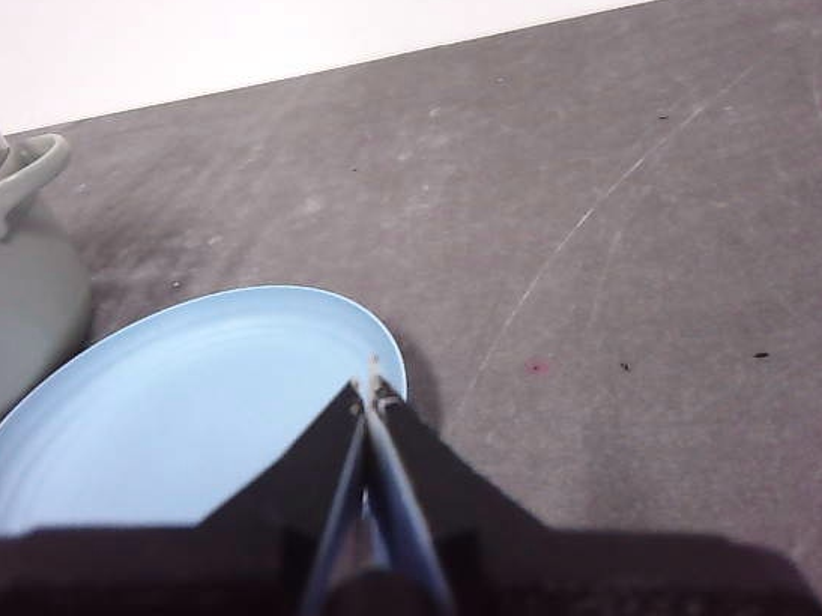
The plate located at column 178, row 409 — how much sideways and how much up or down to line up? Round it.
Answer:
left: 9cm, down: 11cm
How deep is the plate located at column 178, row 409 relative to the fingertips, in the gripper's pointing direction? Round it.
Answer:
17cm
